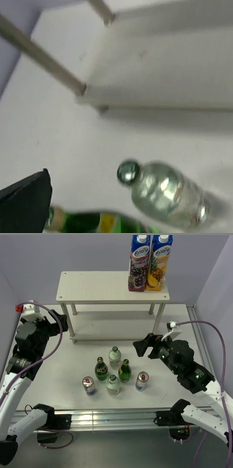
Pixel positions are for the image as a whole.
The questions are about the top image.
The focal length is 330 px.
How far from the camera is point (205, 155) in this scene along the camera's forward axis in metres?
0.471

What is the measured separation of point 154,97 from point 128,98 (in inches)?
1.90

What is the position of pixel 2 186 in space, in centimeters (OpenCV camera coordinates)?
(-24.2, 15.2, 72.2)

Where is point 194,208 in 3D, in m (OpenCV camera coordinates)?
(0.093, 0.110, 0.377)

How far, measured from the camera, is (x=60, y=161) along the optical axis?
65.2 centimetres

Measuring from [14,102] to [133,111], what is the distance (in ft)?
1.249

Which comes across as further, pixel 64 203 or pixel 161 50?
pixel 64 203

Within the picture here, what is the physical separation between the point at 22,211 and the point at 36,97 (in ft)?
2.308

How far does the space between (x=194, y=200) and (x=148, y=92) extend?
0.193 meters

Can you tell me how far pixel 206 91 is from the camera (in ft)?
1.455

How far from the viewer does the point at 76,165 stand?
0.621 metres

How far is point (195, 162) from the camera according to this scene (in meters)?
0.476

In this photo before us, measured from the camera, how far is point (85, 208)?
0.560 metres

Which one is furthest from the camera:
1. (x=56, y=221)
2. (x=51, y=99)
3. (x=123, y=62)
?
(x=51, y=99)

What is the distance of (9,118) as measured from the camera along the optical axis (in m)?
0.831

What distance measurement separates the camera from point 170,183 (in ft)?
1.151

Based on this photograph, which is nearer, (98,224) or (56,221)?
(56,221)
